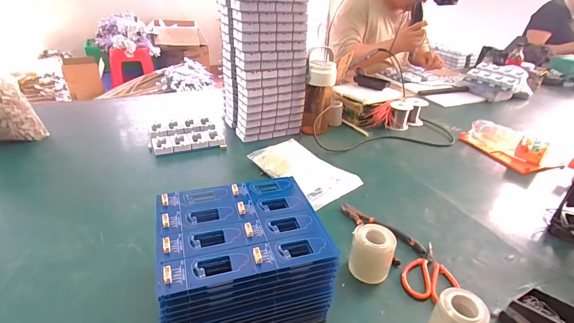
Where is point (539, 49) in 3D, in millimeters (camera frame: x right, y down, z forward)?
(1265, -562, 1626)

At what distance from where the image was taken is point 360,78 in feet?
3.31

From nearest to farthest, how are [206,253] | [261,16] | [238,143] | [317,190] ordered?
[206,253], [317,190], [261,16], [238,143]

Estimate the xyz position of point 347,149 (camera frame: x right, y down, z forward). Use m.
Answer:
(0.150, -0.030, 0.813)

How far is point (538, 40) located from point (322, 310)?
220.8cm

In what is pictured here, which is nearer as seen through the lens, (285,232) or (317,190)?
(285,232)

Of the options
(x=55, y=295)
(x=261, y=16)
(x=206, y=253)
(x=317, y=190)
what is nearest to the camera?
(x=206, y=253)

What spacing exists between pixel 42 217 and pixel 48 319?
212mm

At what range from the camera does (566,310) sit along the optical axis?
1.327 ft

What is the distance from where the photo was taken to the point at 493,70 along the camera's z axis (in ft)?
4.09

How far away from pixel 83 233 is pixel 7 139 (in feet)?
1.34

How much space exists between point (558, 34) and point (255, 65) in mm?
2255

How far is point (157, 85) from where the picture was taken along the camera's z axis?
2662mm

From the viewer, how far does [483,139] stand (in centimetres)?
87.7

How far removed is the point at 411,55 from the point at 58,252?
1.30 m

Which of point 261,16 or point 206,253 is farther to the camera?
point 261,16

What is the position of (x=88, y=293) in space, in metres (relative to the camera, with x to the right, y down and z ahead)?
(-0.262, 0.174, 0.428)

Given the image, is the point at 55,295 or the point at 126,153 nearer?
the point at 55,295

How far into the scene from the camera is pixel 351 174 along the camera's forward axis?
2.263 feet

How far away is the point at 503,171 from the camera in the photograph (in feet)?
2.60

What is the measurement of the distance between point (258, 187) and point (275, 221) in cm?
7.4

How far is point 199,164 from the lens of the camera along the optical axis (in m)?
0.73

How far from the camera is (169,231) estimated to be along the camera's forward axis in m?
0.38
